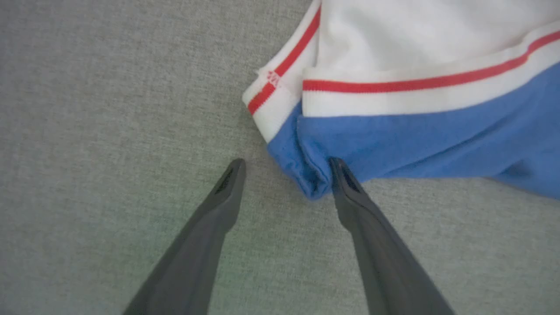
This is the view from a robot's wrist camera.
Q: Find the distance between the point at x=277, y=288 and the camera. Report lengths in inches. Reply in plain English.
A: The point at x=277, y=288 appears at a camera distance of 4 in.
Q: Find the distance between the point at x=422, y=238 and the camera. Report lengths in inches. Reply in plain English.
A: The point at x=422, y=238 appears at a camera distance of 4 in.
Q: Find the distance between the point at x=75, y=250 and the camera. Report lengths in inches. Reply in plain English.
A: The point at x=75, y=250 appears at a camera distance of 4 in.
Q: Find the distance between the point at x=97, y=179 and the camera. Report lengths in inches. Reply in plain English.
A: The point at x=97, y=179 appears at a camera distance of 4 in.
